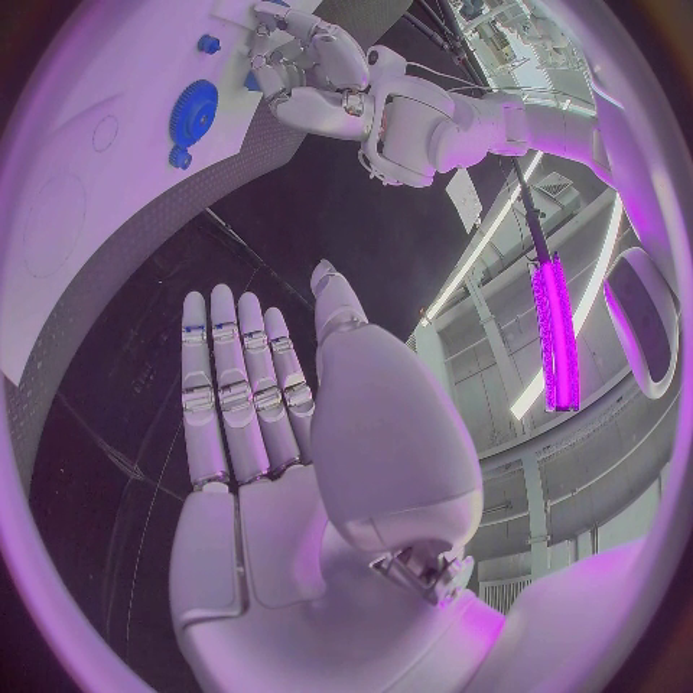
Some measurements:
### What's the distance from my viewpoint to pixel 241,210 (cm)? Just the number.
75.7

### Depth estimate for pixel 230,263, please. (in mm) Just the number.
737

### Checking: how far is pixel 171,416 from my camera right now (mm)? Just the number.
477

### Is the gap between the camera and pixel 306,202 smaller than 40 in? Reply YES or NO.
YES

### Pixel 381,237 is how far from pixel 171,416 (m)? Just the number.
1.115

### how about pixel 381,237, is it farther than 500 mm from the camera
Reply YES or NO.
YES

